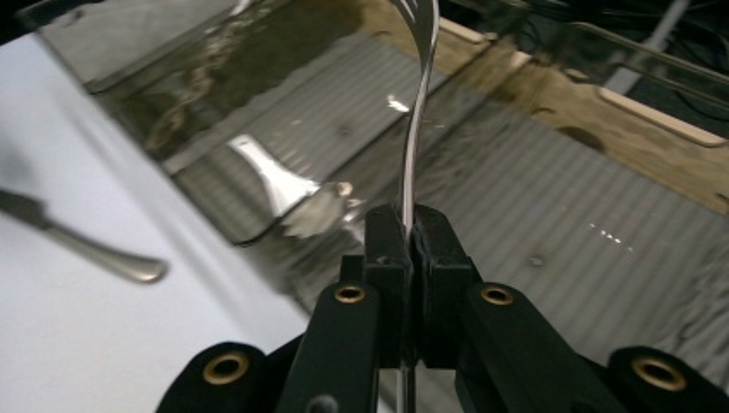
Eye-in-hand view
Q: What is the depth value of the spot at pixel (255, 105)? Reply in plain English.
A: The spot at pixel (255, 105) sits about 331 millimeters away.
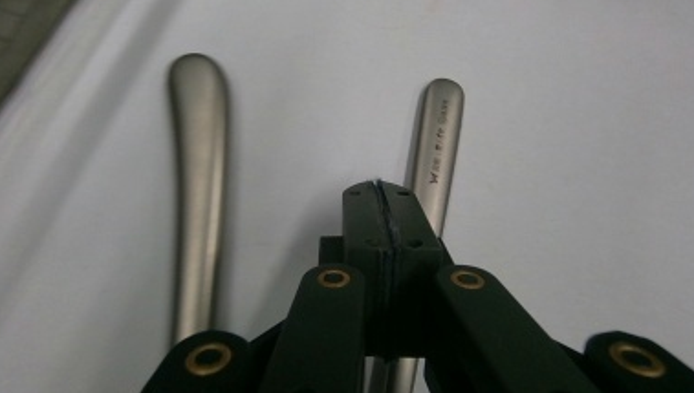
Q: What is the depth value of the spot at pixel (654, 95)? Reply in plain English.
A: The spot at pixel (654, 95) sits about 134 millimeters away.
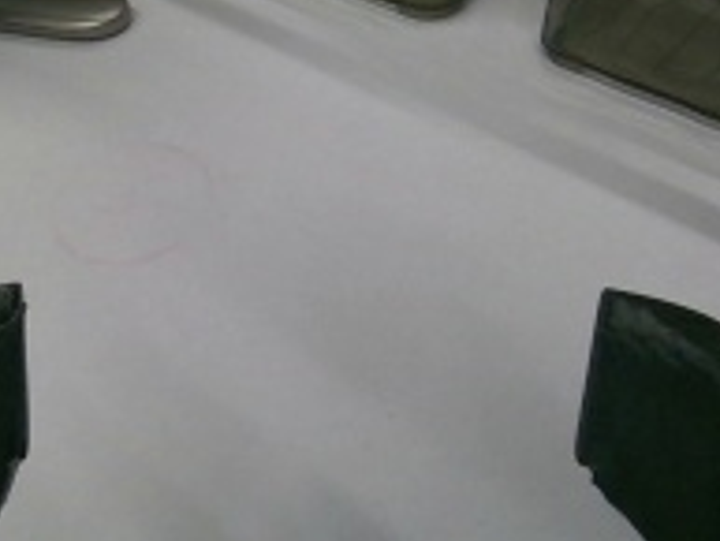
Q: What is the depth value of the spot at pixel (561, 83)? Reply in plain English.
A: The spot at pixel (561, 83) sits about 208 millimeters away.
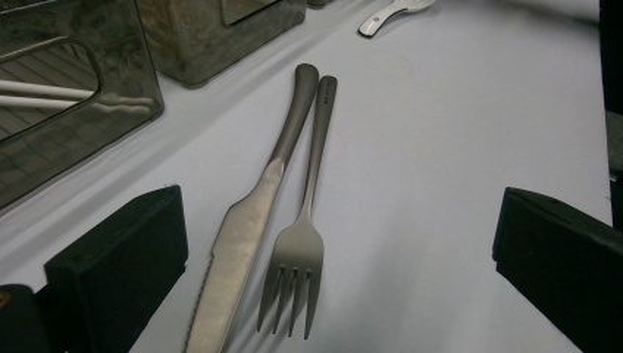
Q: What is the depth value of the spot at pixel (241, 140)? Reply in plain English.
A: The spot at pixel (241, 140) sits about 195 millimeters away.
